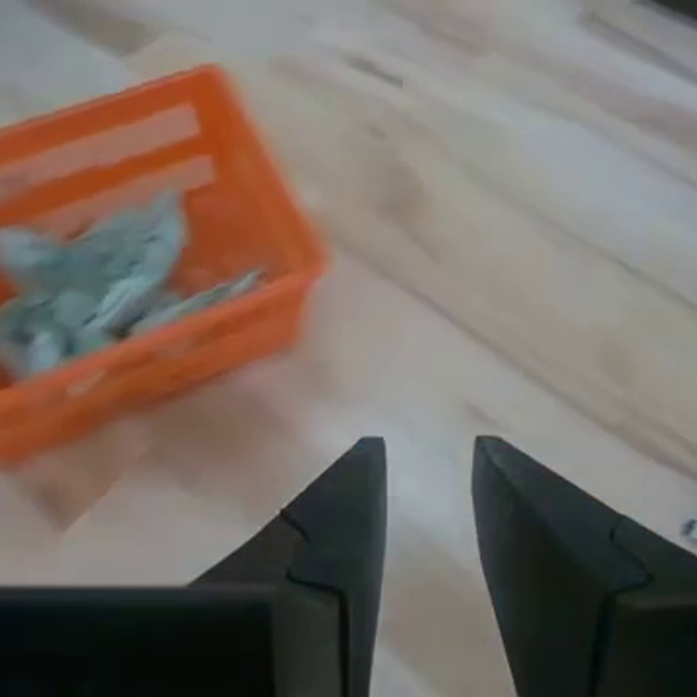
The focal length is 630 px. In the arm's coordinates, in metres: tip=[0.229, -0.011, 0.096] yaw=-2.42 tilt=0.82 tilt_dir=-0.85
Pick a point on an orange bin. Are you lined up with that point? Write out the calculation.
Orange bin: at (82, 163)
Going straight down, the gripper lands at: (401, 562)
Offset right in the image ≈ -0.127 m
Offset up in the image ≈ 0.149 m
Image right, in the arm's axes = (cos(yaw), sin(yaw)) = (cos(-2.42), sin(-2.42)) = (-0.751, -0.661)
Image up, in the arm's axes = (-sin(yaw), cos(yaw)) = (0.661, -0.751)
Move = offset right * image right + offset up * image up = -0.127 * (-0.751, -0.661) + 0.149 * (0.661, -0.751) = (0.194, -0.028) m
Goal = tip + move = (0.229, -0.011) + (0.194, -0.028) = (0.423, -0.039) m
Distance to move = sqrt(0.194^2 + (-0.028)^2) = 0.196 m
Lined up (within 0.02 m)? 0.196 >= 0.02, so no
